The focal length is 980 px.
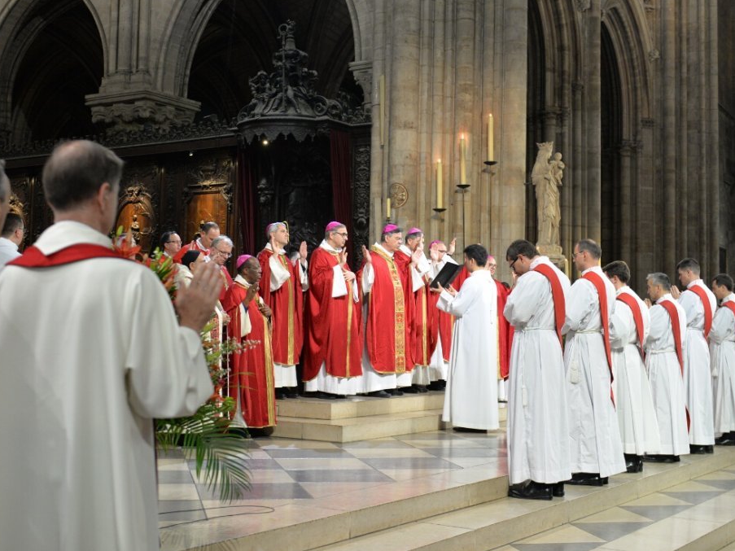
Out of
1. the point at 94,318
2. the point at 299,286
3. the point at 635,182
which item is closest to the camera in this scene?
the point at 94,318

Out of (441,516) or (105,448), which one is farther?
(441,516)

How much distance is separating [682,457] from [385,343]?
300 cm

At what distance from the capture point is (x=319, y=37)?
23.2m

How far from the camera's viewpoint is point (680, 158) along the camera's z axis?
23.5 meters

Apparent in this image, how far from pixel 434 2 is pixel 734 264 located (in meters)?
15.7

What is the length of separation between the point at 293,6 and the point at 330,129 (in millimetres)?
10053

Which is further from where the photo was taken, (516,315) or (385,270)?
(385,270)

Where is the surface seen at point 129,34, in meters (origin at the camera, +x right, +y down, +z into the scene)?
(-4.32, -4.38, 17.66)

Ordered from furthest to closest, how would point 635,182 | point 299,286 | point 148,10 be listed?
point 635,182 > point 148,10 > point 299,286

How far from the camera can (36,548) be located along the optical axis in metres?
2.68

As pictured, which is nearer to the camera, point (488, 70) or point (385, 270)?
point (385, 270)

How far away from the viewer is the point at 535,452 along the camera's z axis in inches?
259

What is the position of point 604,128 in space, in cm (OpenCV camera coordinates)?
(556, -346, 2310)

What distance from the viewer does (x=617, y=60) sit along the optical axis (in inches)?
895

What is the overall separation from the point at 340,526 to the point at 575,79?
16084 millimetres

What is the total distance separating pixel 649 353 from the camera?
9229 mm

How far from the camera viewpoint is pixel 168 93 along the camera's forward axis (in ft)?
57.5

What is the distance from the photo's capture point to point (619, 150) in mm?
22893

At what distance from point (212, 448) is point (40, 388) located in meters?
1.28

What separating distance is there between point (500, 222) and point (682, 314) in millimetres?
4987

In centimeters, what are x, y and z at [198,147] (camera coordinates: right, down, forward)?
(-273, -206, 1568)

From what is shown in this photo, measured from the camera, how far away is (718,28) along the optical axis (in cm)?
2639
